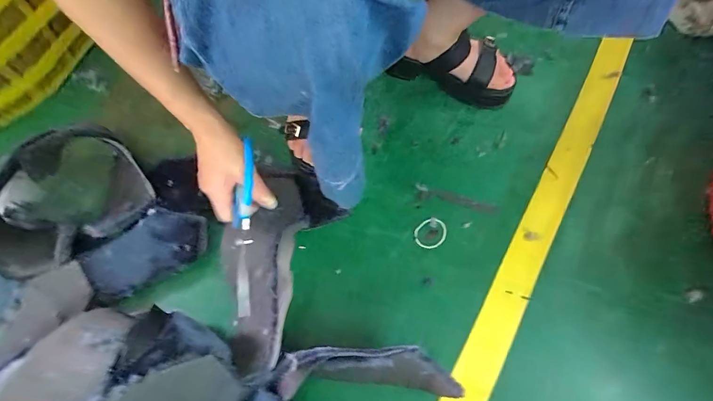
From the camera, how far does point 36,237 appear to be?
490 millimetres

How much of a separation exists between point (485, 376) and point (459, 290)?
106mm

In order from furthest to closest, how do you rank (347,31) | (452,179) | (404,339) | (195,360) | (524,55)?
(524,55) > (452,179) > (404,339) > (195,360) > (347,31)

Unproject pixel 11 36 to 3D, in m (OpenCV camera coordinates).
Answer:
(-0.545, -0.260, 0.560)

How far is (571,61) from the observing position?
2.090 feet

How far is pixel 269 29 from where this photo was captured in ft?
0.658

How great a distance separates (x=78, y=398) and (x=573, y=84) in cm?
79.5

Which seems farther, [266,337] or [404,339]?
[404,339]

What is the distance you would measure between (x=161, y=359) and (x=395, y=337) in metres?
0.270

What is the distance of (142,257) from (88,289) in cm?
7.7

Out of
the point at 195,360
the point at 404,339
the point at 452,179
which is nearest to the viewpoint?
the point at 195,360

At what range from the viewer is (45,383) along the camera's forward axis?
0.324m

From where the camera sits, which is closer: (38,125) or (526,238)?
(526,238)

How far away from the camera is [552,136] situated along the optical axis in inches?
22.64

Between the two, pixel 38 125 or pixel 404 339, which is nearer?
pixel 404 339

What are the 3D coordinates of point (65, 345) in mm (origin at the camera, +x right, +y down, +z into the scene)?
(-284, 141, 346)

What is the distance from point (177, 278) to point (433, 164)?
410 millimetres

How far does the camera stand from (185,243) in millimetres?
504

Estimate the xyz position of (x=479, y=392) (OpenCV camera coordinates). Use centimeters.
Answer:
(14.6, 22.8, 42.2)

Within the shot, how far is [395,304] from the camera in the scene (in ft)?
1.586

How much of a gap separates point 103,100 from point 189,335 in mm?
511

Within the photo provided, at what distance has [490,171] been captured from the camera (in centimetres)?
54.9

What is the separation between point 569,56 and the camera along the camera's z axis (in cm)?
64.0
